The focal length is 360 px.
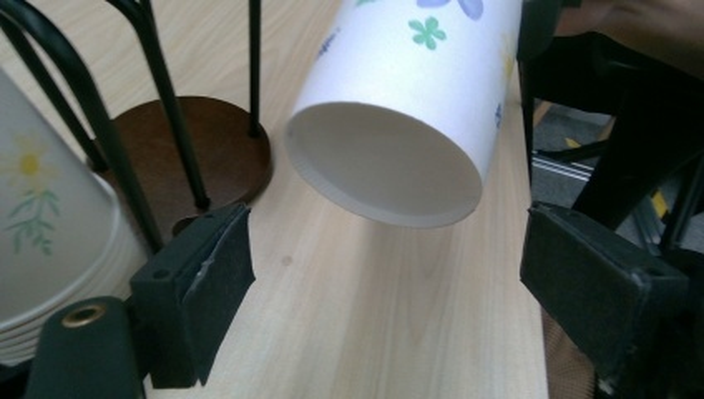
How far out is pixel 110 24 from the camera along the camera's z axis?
1.032 feet

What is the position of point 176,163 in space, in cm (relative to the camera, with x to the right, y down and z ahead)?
(-10.7, -2.2, 21.8)

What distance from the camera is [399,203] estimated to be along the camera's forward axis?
104 mm

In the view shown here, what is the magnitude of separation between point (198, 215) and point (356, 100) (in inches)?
6.03

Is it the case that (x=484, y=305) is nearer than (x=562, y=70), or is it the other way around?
(x=484, y=305)

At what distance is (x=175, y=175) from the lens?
21.3cm

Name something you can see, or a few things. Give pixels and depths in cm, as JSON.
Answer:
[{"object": "paper cup", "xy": [399, 125], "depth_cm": 7.7}]

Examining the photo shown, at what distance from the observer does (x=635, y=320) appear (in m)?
0.061

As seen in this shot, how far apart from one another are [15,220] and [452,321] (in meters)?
0.187

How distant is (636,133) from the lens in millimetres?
371

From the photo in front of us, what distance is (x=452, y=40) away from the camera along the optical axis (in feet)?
0.266

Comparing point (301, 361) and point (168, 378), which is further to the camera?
point (301, 361)

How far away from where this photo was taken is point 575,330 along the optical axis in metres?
0.076

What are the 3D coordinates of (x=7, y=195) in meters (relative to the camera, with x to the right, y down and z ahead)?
(-0.091, -0.001, 0.094)

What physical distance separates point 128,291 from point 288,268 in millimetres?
77

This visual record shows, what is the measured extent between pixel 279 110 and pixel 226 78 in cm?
5.7

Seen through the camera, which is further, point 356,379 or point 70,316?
point 356,379

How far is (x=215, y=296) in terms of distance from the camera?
76mm
